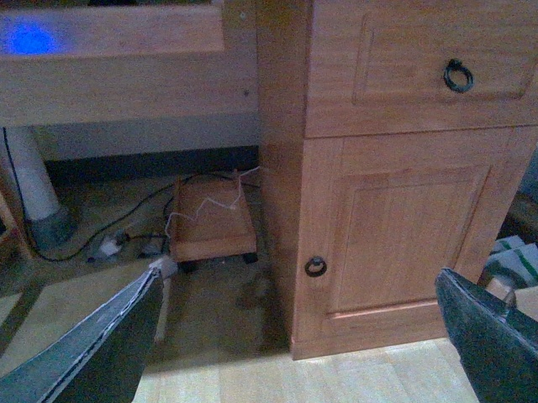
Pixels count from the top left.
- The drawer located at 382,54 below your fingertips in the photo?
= no
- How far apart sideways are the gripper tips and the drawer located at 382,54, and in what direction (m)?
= right by 0.135
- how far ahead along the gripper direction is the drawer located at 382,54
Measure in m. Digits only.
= 0.392
